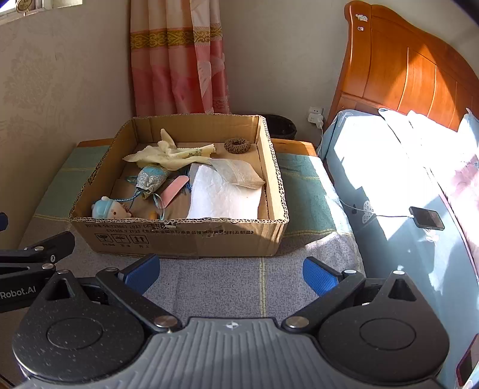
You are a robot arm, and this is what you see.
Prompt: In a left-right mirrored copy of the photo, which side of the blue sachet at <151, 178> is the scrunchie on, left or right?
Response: left

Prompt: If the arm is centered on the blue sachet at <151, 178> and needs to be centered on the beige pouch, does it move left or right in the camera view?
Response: right

